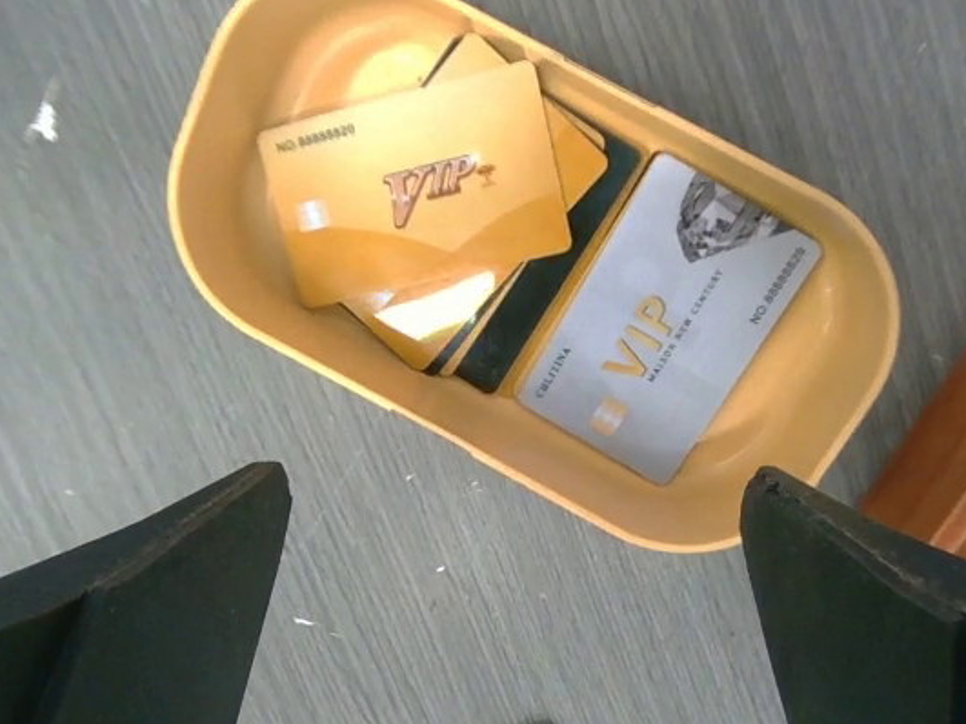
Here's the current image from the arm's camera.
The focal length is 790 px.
- L/R of the credit card seen at x=701, y=268 w.r.t. gripper: right
- axial distance tip to the credit card seen at x=701, y=268 (millimetres): 90
